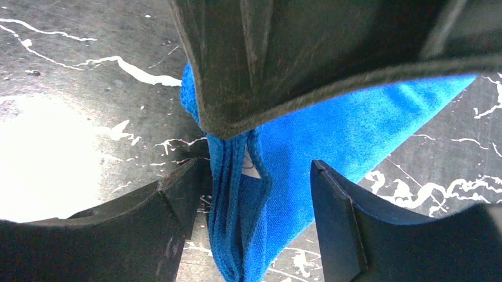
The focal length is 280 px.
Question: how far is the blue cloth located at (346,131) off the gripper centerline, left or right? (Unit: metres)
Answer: right: 0.065m

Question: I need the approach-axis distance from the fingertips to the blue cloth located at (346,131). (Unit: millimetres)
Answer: 48mm

